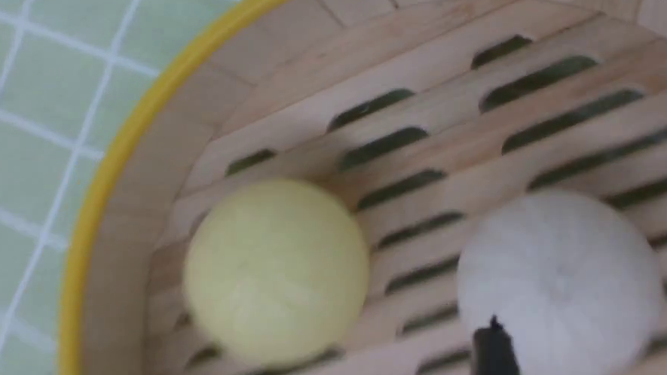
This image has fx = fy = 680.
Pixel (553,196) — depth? 19.3cm, roughly.
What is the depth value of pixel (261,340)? About 18.7cm.
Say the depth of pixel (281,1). Looks like 19.0cm.
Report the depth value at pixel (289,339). 18.6cm, roughly.
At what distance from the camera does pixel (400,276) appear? Around 20.8cm.
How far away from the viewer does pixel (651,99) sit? Looks like 18.8cm.
